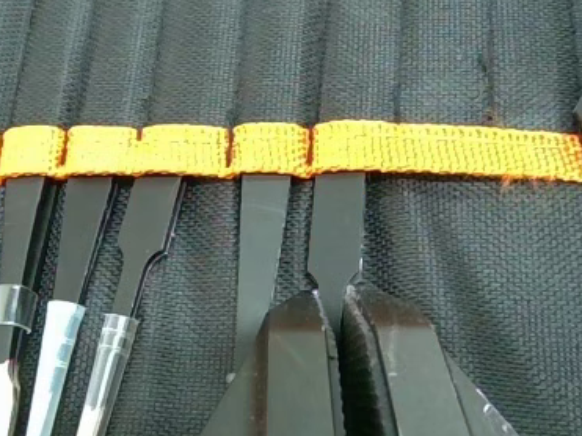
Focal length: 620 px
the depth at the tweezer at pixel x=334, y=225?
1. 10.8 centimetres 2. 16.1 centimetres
1
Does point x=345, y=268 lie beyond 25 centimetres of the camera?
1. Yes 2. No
2
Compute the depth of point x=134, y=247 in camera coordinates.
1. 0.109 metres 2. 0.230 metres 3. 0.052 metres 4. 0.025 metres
1
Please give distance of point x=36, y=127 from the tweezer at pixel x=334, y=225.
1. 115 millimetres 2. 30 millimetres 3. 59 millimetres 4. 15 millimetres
3
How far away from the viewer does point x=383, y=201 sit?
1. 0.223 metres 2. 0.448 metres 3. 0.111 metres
3
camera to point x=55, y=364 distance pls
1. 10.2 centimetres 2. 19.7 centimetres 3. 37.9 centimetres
1
